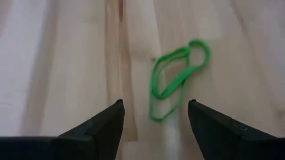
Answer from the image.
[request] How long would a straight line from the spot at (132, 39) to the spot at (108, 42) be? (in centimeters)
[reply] Around 2.7cm.
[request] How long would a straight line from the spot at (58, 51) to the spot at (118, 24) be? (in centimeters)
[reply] Around 7.3cm.
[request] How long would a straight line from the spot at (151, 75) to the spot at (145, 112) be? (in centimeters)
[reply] Around 3.7cm.
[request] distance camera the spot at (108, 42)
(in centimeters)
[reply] Around 16.0cm.
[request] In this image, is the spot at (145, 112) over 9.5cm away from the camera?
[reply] Yep.
